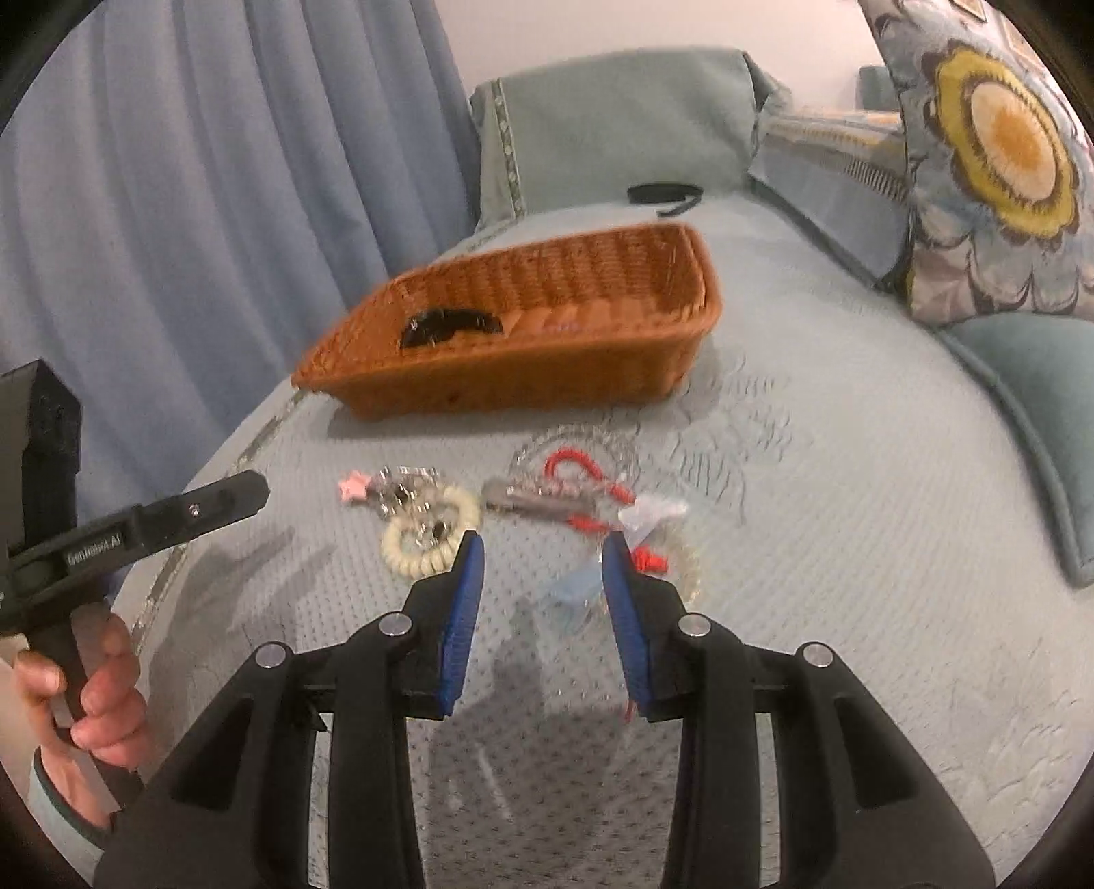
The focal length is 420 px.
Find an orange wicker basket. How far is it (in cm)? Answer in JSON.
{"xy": [519, 382], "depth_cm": 23.7}
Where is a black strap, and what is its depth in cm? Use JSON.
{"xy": [663, 193], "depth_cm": 84.3}
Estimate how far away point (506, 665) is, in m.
0.14
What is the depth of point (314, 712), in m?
0.06
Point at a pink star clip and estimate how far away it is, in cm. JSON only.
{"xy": [354, 485], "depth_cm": 23.5}
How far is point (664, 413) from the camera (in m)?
0.23
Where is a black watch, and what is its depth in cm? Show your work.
Position in the image: (448, 325)
Opposite edges: (401, 334), (494, 315)
Span in pixels = √((494 - 401)² + (334 - 315)²) = 95 px
Actual span ≈ 6.7 cm
Distance from the camera = focal length · actual span / span in pixels = 420 · 6.7 / 95 = 29.6 cm
